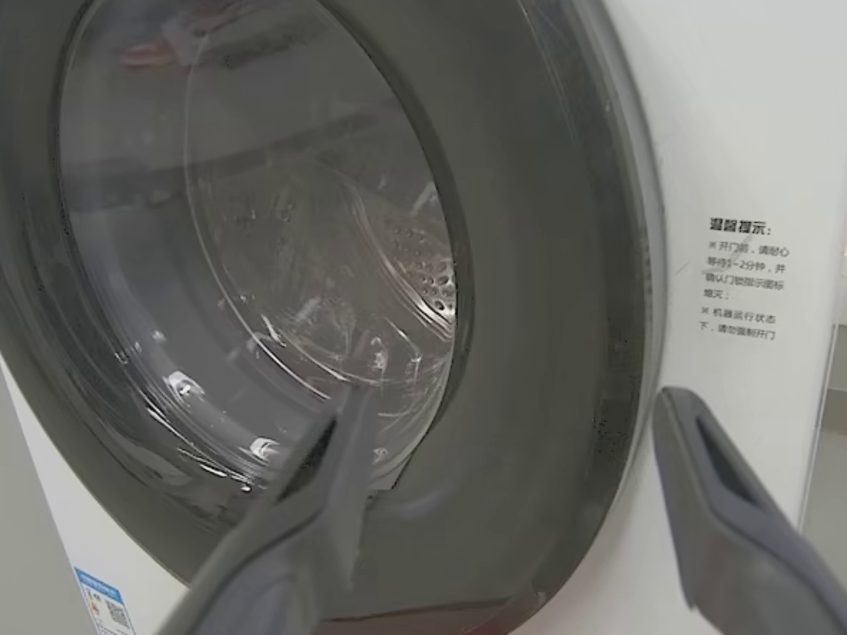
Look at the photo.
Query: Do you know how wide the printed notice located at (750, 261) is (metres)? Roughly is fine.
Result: 0.03 metres or so.
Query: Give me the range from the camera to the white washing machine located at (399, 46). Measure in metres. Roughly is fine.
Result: The camera is 0.27 metres from the white washing machine located at (399, 46).
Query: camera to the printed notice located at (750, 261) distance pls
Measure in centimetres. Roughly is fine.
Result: Around 27 centimetres.
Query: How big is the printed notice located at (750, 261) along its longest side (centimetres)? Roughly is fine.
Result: Maybe 5 centimetres.
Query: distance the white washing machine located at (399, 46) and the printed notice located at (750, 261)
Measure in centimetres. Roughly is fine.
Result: About 16 centimetres.
